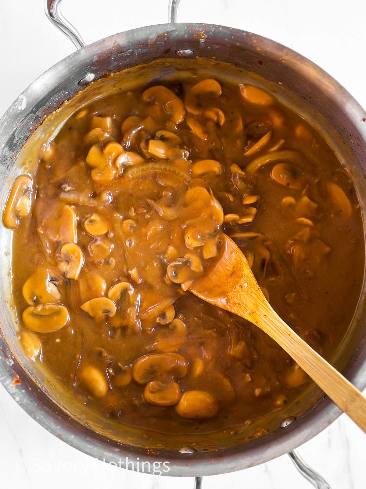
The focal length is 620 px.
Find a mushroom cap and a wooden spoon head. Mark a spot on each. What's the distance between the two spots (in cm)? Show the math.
Mushroom cap: at (159, 367), depth ≈ 45.4 cm
Wooden spoon head: at (230, 282), depth ≈ 44.3 cm
Gap in the image plane ≈ 8.1 cm
Depth gap = 45.4 − 44.3 = 1.1 cm
Total distance = √(gap in the image plane² + depth gap²) = √(8.1² + 1.1²) = 8.2 cm
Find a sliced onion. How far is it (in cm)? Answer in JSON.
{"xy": [156, 168], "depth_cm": 46.0}
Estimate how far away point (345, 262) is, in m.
0.461
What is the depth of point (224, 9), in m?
0.496
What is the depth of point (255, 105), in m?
0.468
